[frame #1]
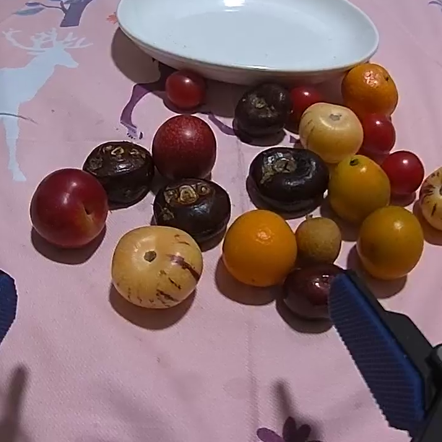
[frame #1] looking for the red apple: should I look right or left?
Left
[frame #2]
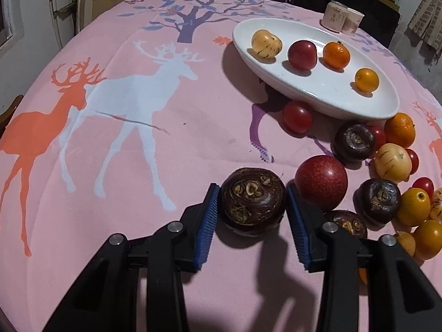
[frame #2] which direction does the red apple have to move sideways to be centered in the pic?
Left
